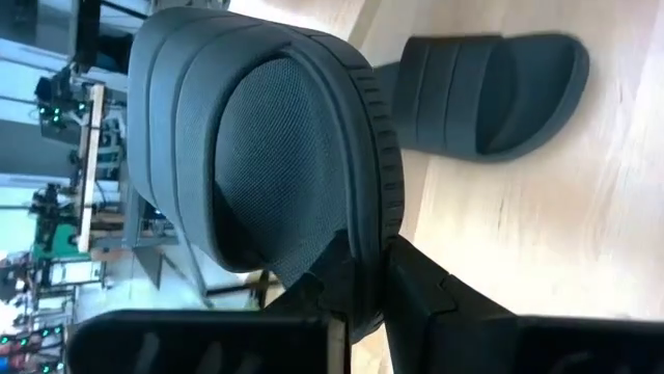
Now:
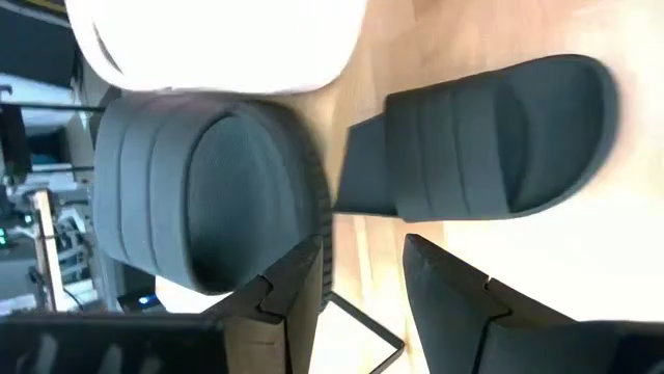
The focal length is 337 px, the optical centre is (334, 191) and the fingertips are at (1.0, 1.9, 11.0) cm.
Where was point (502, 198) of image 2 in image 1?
[473, 142]
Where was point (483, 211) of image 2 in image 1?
[457, 147]
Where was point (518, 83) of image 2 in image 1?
[516, 53]
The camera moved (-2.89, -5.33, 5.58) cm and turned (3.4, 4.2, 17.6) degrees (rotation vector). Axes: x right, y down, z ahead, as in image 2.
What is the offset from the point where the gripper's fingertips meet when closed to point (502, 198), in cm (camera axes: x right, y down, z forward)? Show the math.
Same point in image 1: (473, 142)
Lens distortion: small
With the camera's turn undone = (473, 142) rotated by (-3.4, -4.2, -17.6) degrees = (427, 128)
Disparity in x = 427 − 502 = -75 px
Pixels from centre = 427 − 334 = 93 px
Depth = (focal length × move right − pixels from centre × move ahead) / disparity = (337 × (-2.89) − 93 × 5.58) / (-75) = (-973.93 − 518.94) / (-75) = -1492.87 / (-75) = 19.9 cm
Right of the camera = (x − centre x) × depth / focal length = (502 − 334) × 19.9 / 337 = 9.9 cm
Down from the camera = (y − centre y) × depth / focal length = (198 − 191) × 19.9 / 337 = 0.4 cm
From the fingertips = (right, down, depth) − fingertips = (9.9, 0.4, 19.9) − (1.0, 1.9, 11.0) = (8.9, -1.5, 8.9) cm
Between the fingers? no
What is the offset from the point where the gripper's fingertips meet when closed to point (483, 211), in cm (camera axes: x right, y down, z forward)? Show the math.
Same point in image 1: (457, 147)
Lens distortion: small
With the camera's turn undone = (457, 147) rotated by (-3.4, -4.2, -17.6) degrees = (414, 137)
Disparity in y = 137 − 211 = -74 px
Pixels from centre = 137 − 191 = -54 px
Depth = (focal length × move down − pixels from centre × move ahead) / disparity = (337 × (-5.33) − (-54) × 5.58) / (-74) = (-1796.21 − (-301.32)) / (-74) = -1494.89 / (-74) = 20.2 cm
Right of the camera = (x − centre x) × depth / focal length = (483 − 334) × 20.2 / 337 = 8.9 cm
Down from the camera = (y − centre y) × depth / focal length = (211 − 191) × 20.2 / 337 = 1.2 cm
From the fingertips = (right, down, depth) − fingertips = (8.9, 1.2, 20.2) − (1.0, 1.9, 11.0) = (7.9, -0.7, 9.2) cm
Between the fingers? no
